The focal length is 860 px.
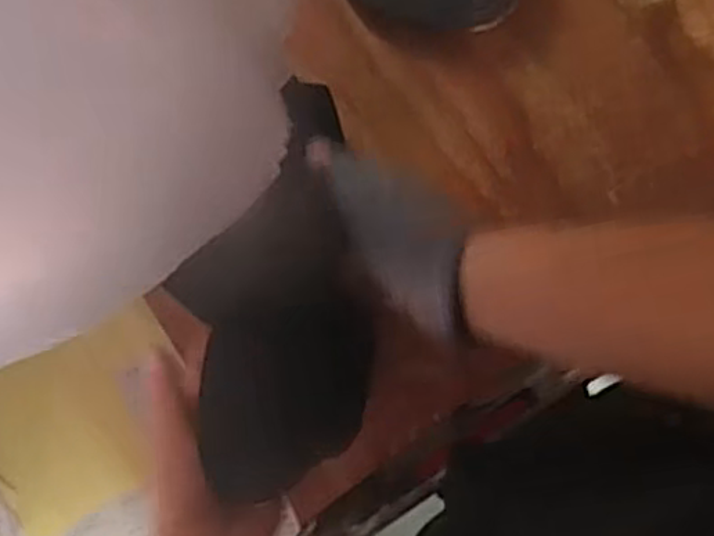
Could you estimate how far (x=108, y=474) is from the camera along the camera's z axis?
1.884 ft

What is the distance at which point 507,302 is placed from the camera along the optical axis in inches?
13.83

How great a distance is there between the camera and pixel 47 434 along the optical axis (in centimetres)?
57.0

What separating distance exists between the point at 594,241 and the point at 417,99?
21.7 centimetres

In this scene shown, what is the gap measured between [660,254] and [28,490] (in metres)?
0.446

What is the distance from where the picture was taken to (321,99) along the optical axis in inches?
20.57

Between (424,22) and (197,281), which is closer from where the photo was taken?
(197,281)

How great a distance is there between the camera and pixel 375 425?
1.810 feet

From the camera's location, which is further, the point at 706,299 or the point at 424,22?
the point at 424,22

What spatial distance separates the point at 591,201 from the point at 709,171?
6.8 cm

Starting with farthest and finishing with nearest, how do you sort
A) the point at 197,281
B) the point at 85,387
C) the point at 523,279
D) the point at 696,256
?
the point at 85,387 → the point at 197,281 → the point at 523,279 → the point at 696,256

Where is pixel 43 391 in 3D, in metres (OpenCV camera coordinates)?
(-0.206, 0.080, 0.564)

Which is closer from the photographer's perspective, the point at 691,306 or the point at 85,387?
the point at 691,306

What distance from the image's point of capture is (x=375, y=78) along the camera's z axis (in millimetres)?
519

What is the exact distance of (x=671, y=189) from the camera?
1.666 ft

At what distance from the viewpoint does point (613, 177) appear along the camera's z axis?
512 mm

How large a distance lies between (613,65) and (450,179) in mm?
116

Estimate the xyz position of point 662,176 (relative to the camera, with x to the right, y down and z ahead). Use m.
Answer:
(0.179, -0.054, 0.509)

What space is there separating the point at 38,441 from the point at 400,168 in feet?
0.980

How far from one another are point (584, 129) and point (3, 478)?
0.435 meters

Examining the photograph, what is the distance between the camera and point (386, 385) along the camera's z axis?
547mm

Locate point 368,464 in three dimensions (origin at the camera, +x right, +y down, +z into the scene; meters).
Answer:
(0.007, 0.123, 0.553)

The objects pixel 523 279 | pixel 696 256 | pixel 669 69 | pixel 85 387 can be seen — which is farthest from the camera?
pixel 85 387
